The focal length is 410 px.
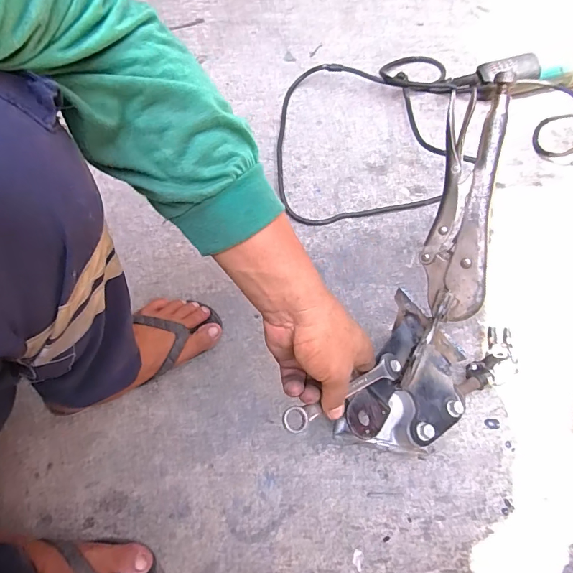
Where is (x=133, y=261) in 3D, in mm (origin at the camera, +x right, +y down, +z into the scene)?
(-242, -40, 645)

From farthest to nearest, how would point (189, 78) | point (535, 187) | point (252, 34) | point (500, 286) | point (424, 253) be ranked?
point (252, 34) → point (535, 187) → point (500, 286) → point (424, 253) → point (189, 78)

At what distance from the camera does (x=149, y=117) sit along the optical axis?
0.248m

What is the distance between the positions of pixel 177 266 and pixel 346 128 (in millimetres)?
401

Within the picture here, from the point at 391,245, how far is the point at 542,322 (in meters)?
0.243

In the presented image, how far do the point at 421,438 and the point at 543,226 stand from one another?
17.83 inches

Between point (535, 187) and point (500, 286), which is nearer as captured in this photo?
point (500, 286)

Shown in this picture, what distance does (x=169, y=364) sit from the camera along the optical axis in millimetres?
537

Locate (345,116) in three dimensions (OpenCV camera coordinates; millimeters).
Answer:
(110, -320, 767)

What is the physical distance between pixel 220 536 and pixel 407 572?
228mm

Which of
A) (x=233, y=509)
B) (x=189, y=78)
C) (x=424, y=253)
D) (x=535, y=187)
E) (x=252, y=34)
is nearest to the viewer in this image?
(x=189, y=78)

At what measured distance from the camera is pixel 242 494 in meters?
0.513

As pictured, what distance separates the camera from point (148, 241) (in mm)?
658

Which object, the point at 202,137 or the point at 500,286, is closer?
the point at 202,137

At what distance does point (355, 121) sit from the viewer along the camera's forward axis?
0.760 metres

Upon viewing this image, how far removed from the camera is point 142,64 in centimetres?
23.4

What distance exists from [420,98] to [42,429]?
0.843 m

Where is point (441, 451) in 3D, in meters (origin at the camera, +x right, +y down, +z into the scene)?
(0.202, 0.215, 0.531)

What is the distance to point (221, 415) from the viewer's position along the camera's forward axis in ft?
1.810

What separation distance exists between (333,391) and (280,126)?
572mm

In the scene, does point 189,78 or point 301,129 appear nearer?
point 189,78

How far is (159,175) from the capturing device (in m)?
0.269

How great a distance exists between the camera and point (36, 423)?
552 millimetres
